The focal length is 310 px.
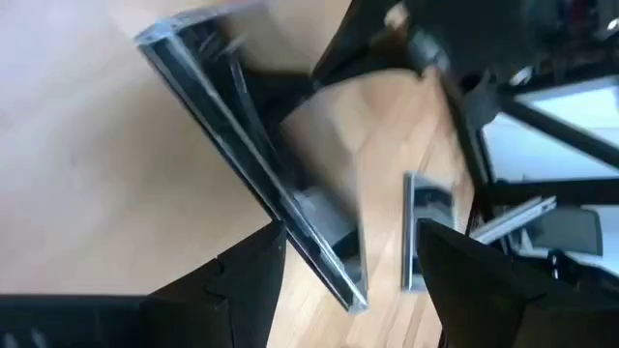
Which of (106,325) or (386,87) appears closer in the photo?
(106,325)

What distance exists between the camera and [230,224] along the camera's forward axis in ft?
0.577

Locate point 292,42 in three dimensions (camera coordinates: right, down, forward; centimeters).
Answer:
(-1.4, -9.9, 22.8)

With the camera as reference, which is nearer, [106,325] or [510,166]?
[106,325]

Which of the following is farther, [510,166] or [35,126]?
[510,166]

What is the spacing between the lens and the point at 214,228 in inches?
6.60

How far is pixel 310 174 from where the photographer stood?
0.757 feet

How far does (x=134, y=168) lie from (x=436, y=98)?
42.5 cm

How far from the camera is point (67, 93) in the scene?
12.3 cm

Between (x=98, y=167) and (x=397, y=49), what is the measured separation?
176mm

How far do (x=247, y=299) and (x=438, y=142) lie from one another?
0.429 m

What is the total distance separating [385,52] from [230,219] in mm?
141

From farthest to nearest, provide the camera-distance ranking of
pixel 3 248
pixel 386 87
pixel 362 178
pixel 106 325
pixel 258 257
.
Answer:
pixel 386 87 > pixel 362 178 > pixel 3 248 > pixel 258 257 > pixel 106 325

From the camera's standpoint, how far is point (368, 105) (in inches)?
12.03

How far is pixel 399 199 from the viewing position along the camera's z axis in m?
0.342

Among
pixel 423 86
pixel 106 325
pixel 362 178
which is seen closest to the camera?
pixel 106 325

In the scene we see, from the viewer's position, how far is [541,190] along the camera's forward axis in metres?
0.501

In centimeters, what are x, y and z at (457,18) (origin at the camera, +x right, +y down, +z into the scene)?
(6.5, -7.1, 13.8)

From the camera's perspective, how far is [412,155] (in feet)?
1.229

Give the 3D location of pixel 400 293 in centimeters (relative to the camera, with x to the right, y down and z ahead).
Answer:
(9.3, 12.2, 32.8)

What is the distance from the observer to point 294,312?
209mm

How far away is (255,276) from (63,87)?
0.114m

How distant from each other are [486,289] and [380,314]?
0.253m
